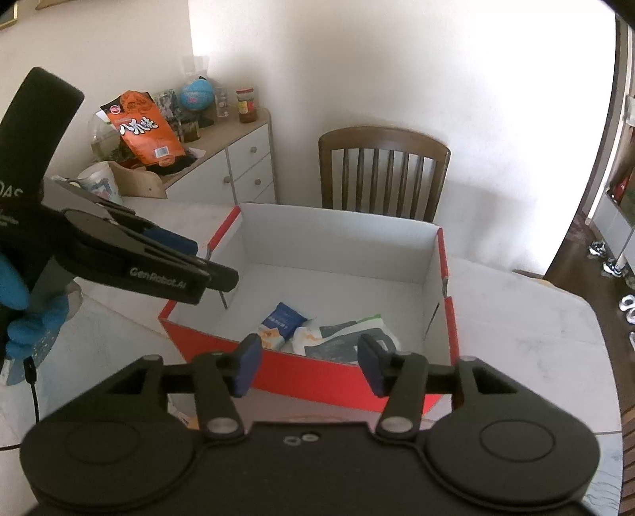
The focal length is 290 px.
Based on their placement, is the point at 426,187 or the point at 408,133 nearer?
the point at 408,133

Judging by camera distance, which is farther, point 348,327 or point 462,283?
point 462,283

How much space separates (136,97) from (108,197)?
259mm

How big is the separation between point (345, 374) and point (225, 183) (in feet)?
2.709

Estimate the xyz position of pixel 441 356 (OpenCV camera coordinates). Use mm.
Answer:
(124, 81, 254)

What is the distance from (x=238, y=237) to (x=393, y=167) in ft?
2.583

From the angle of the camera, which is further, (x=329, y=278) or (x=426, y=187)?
(x=426, y=187)

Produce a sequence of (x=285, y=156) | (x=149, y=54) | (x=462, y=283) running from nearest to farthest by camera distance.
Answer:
(x=462, y=283) < (x=149, y=54) < (x=285, y=156)

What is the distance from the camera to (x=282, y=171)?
4.001 ft

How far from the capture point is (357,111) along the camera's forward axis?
93.8 cm

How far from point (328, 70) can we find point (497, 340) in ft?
3.200

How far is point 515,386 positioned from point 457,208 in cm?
114.5

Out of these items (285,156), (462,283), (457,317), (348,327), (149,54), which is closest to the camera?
(348,327)

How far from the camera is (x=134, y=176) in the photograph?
640mm

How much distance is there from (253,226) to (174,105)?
35.33 inches

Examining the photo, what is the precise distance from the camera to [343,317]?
15.32 inches

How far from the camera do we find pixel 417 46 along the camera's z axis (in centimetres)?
70.1

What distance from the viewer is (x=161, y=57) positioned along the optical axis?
0.796 metres

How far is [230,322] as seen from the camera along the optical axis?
0.385 meters

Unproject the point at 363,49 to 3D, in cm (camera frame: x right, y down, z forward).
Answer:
(17.5, -74.1, 76.9)

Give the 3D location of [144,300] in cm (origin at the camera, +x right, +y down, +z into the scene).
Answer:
(-26.7, 4.6, 41.9)

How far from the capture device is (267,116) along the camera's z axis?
3.433 feet

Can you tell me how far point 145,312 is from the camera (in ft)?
1.317
